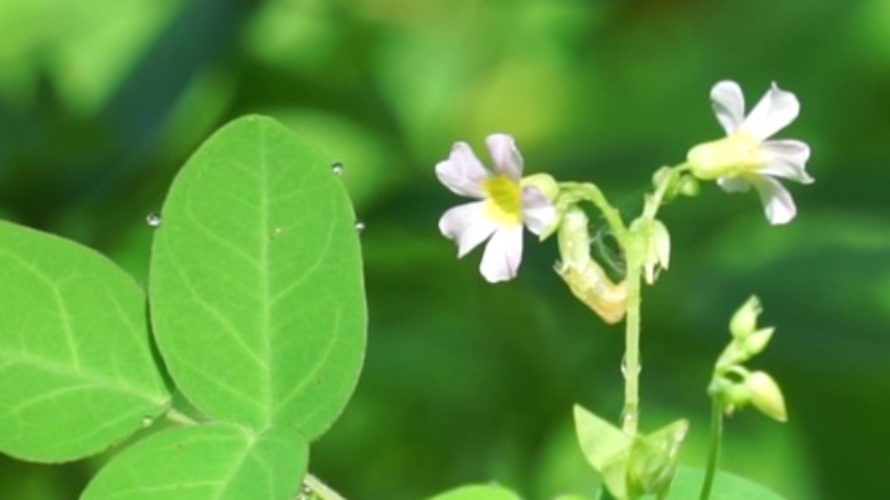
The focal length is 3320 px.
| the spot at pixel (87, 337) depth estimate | 285 mm |
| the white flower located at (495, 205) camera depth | 283 mm |
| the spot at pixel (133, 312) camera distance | 286 mm |
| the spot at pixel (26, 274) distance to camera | 284 mm |
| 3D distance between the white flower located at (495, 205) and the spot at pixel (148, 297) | 31 mm |
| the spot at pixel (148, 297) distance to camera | 284 mm |
